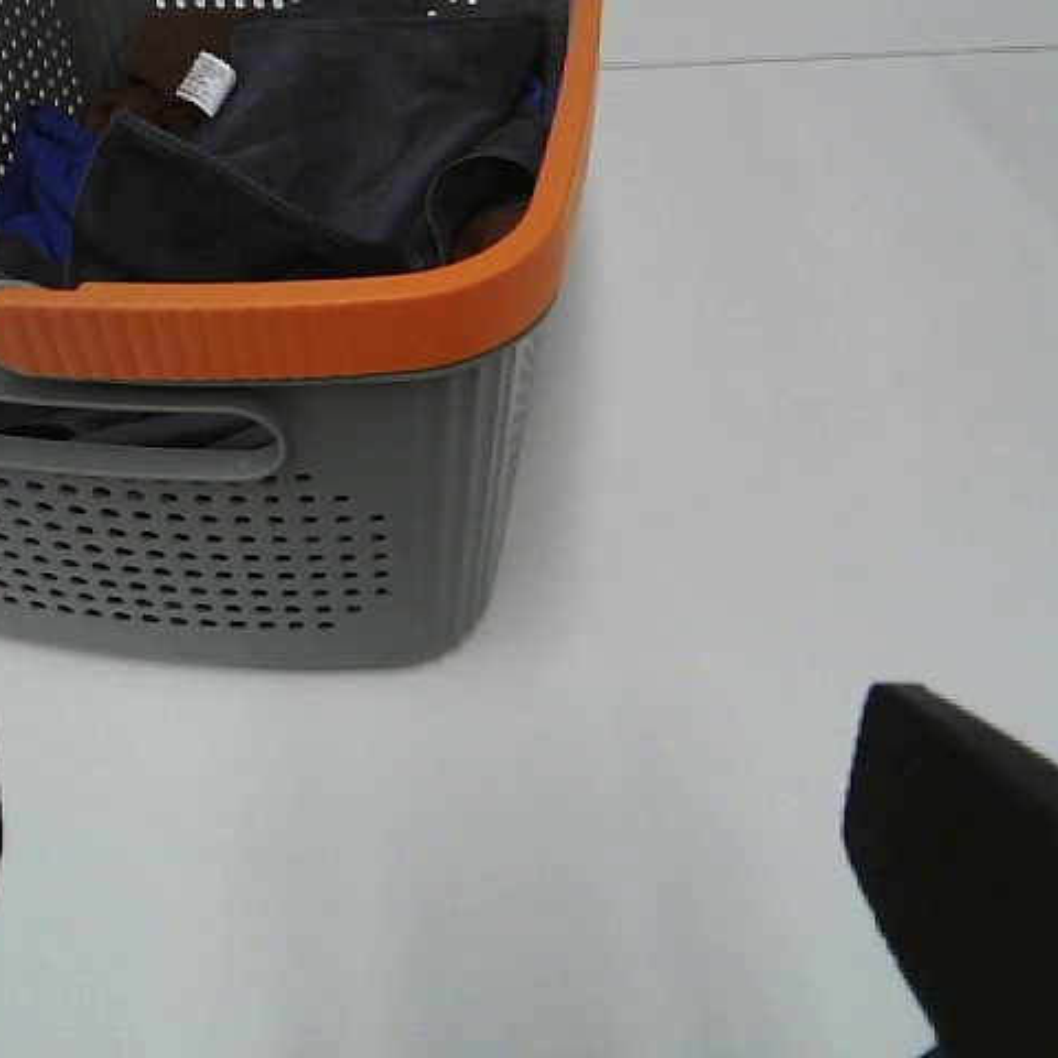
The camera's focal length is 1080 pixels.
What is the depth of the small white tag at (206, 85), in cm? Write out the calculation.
Real size ~ 2.7 cm
Edges: (194, 106), (223, 59)
Size in pixels = sqrt((223 - 194)**2 + (106 - 59)**2) = 55 px
Distance from the camera = focal length * real size / size in pixels = 1080 * 2.7 / 55 = 53.0 cm
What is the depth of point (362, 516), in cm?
32.8
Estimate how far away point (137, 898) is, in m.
0.355
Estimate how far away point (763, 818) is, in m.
0.370
